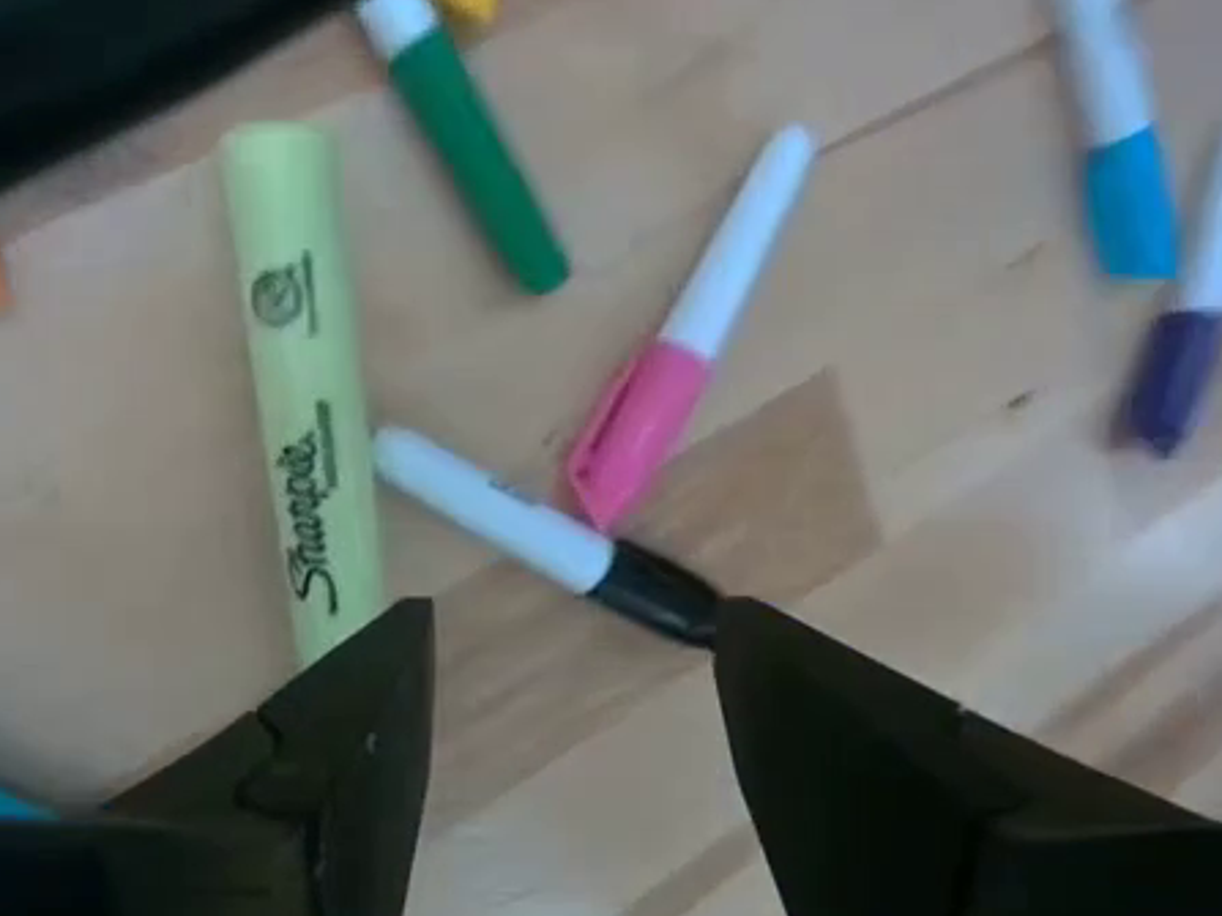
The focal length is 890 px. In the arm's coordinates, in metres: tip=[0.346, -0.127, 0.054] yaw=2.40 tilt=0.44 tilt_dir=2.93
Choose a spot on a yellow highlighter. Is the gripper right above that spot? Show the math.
Yellow highlighter: at (296, 458)
Spot straight below the gripper: (431, 550)
Gap right in the image ≈ -0.027 m
Gap up in the image ≈ 0.020 m
Image right, in the arm's axes = (cos(yaw), sin(yaw)) = (cos(2.40), sin(2.40)) = (-0.737, 0.675)
Image up, in the arm's axes = (-sin(yaw), cos(yaw)) = (-0.675, -0.737)
Move = gap right × image right + gap up × image up = -0.027 × (-0.737, 0.675) + 0.020 × (-0.675, -0.737) = (0.006, -0.033) m
Target = tip + move = (0.346, -0.127) + (0.006, -0.033) = (0.352, -0.160) m
Distance to move = √(0.006² + (-0.033)²) = 0.034 m
Lined up (within 0.02 m)? 0.034 ≥ 0.02, so no
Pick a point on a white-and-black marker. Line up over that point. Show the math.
White-and-black marker: at (539, 537)
Spot straight below the gripper: (431, 550)
Gap right in the image ≈ 0.019 m
Gap up in the image ≈ 0.003 m
Image right, in the arm's axes = (cos(yaw), sin(yaw)) = (cos(2.40), sin(2.40)) = (-0.737, 0.675)
Image up, in the arm's axes = (-sin(yaw), cos(yaw)) = (-0.675, -0.737)
Move = gap right × image right + gap up × image up = 0.019 × (-0.737, 0.675) + 0.003 × (-0.675, -0.737) = (-0.016, 0.011) m
Target = tip + move = (0.346, -0.127) + (-0.016, 0.011) = (0.330, -0.116) m
Distance to move = √((-0.016)² + 0.011²) = 0.019 m
Lined up to begin with (within 0.02 m)? 0.019 < 0.02, so yes
